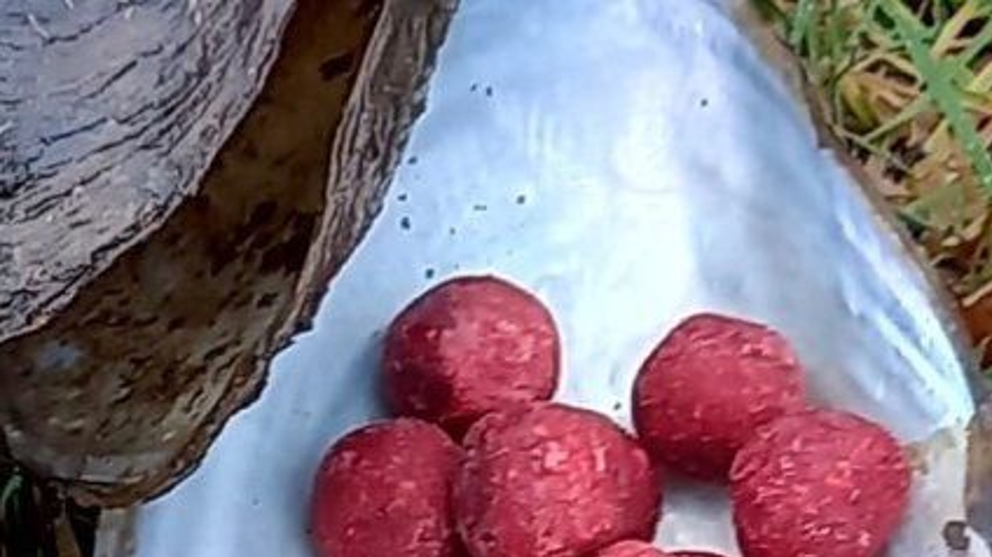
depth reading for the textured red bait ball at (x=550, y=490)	12.8 inches
